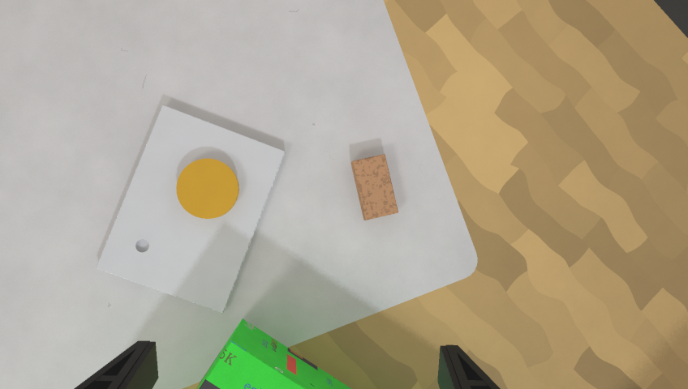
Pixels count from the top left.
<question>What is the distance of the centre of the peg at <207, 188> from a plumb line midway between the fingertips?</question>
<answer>9 cm</answer>
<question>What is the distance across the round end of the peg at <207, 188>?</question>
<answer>5 cm</answer>
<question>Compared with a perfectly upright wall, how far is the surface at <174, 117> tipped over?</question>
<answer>90 degrees</answer>
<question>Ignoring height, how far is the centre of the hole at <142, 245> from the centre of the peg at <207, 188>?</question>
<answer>7 cm</answer>
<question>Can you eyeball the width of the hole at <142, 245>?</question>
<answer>1 cm</answer>
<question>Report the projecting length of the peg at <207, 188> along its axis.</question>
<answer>1 cm</answer>
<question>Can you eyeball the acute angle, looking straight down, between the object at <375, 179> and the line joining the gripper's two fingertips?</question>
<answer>76 degrees</answer>
